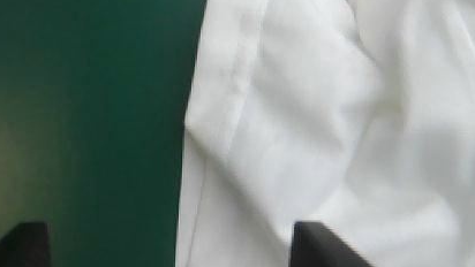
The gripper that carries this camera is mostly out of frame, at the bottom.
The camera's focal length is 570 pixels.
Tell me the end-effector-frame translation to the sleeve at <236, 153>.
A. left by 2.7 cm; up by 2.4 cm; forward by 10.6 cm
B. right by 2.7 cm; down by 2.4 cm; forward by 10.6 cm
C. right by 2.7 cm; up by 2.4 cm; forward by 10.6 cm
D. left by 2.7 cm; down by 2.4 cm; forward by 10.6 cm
B.

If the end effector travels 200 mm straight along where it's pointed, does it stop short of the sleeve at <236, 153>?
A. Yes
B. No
B.

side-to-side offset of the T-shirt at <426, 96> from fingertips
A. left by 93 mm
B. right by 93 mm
B.

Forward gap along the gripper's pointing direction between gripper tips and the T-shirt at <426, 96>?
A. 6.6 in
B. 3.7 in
B.

